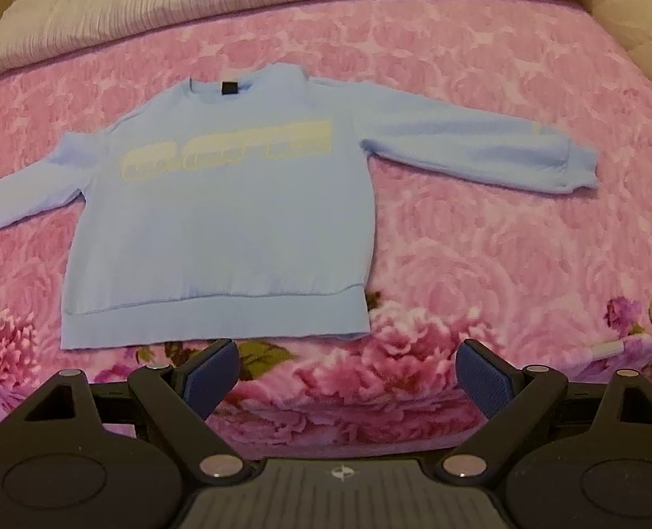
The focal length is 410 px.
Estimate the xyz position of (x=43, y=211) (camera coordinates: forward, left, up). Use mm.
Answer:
(608, 514, 90)

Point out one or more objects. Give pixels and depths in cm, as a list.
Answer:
- pink floral bedspread (485,238): 50.1 cm
- light blue sweatshirt (222,232): 53.8 cm

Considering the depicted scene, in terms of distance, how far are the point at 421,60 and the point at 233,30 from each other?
0.453m

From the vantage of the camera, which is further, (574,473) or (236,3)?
(236,3)

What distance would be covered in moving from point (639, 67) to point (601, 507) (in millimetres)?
1074

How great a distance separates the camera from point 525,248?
486 millimetres

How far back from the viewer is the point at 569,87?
655 mm

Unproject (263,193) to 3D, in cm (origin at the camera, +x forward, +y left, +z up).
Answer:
(57.4, 9.0, 10.1)

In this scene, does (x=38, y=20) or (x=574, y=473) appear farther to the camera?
(x=38, y=20)

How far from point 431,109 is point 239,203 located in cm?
35.0

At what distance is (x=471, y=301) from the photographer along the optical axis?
1.496 ft

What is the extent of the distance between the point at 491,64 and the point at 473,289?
52.2cm

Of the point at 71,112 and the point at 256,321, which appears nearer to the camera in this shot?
the point at 256,321

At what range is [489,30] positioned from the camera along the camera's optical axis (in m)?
0.773

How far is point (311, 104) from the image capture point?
0.673 metres

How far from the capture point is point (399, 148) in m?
0.587

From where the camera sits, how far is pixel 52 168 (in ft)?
2.170

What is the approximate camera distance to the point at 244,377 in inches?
17.24
